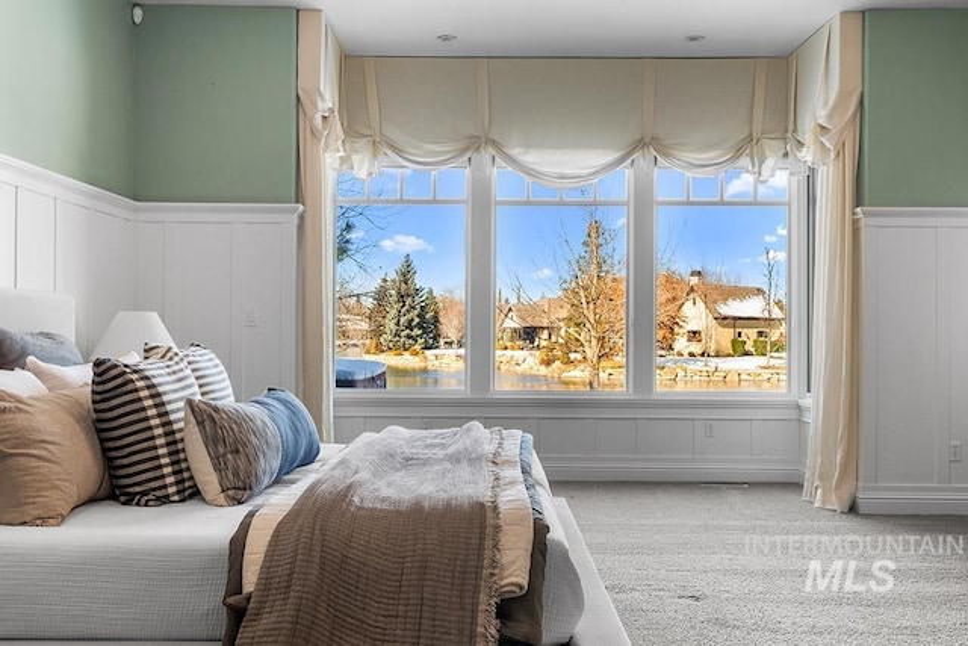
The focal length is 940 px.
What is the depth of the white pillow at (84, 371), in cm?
282.6
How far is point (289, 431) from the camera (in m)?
2.990
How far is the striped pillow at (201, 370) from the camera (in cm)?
308.2
